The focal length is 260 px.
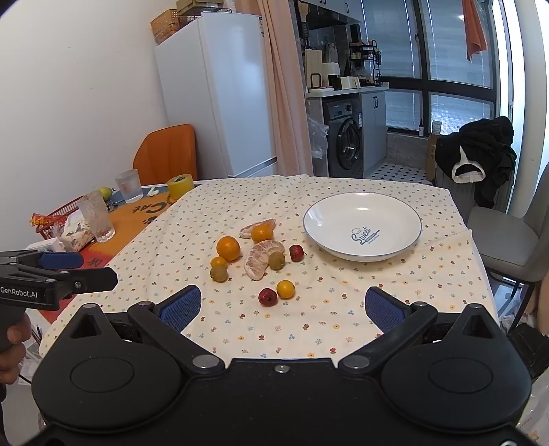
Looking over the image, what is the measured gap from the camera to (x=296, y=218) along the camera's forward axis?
51.7 cm

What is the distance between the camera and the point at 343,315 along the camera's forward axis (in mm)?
304

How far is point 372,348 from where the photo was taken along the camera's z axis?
0.202ft

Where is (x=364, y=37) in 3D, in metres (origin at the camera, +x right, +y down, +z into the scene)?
(0.955, -2.180, 2.244)

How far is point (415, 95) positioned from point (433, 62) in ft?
1.515

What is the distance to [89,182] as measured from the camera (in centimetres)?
109.8

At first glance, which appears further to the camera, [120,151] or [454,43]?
[454,43]

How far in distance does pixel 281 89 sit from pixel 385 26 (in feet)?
6.671

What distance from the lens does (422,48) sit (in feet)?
6.141

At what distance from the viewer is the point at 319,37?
85.94 inches

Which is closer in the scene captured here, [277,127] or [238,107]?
[238,107]

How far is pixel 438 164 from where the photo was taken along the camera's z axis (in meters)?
1.058

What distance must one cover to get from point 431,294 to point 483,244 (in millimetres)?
773

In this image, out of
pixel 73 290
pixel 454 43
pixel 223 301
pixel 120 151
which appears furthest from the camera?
pixel 454 43

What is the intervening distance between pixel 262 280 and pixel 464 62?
2.823m

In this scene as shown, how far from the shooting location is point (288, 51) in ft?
3.853

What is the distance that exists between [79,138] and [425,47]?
303.2 cm

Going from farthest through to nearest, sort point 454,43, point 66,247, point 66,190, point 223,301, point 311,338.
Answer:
point 454,43 > point 66,190 > point 66,247 > point 223,301 > point 311,338

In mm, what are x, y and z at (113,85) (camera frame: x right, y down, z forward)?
(-942, -789, 1038)

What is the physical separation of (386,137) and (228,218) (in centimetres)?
260.2

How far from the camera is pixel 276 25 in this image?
1.078 m

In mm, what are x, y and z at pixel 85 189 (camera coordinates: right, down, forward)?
(-1073, -203, 1085)

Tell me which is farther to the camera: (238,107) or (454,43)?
(454,43)
